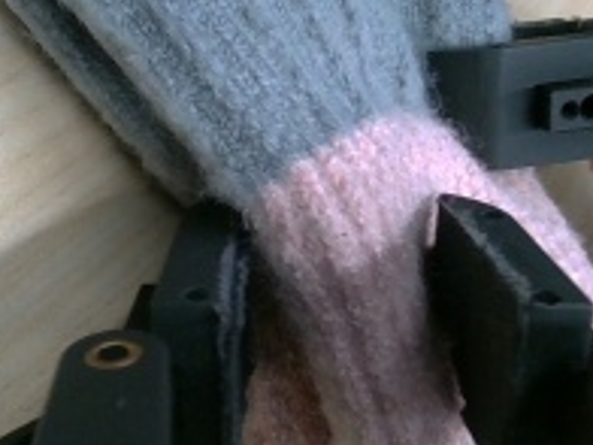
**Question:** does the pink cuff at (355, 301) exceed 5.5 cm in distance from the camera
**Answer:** yes

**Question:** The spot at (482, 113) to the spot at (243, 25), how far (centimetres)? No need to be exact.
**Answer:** 5 cm

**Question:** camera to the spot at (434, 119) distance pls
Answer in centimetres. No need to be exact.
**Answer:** 12 cm

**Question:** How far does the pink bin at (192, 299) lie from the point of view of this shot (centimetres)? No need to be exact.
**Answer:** no pink bin in this image

